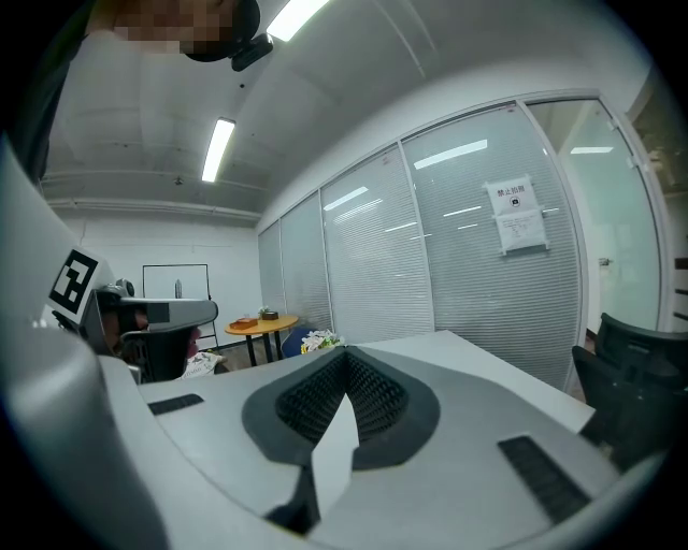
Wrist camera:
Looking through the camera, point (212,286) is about 2.89 meters away.
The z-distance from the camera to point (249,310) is 3.32 meters.
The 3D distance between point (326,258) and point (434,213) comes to 1.28 meters.
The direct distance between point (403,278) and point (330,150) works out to 1.93 meters.
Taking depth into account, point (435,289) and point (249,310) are 3.67 meters apart.
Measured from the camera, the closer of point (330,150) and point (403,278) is point (403,278).
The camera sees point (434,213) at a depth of 1.11 meters.
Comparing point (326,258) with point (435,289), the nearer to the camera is point (435,289).
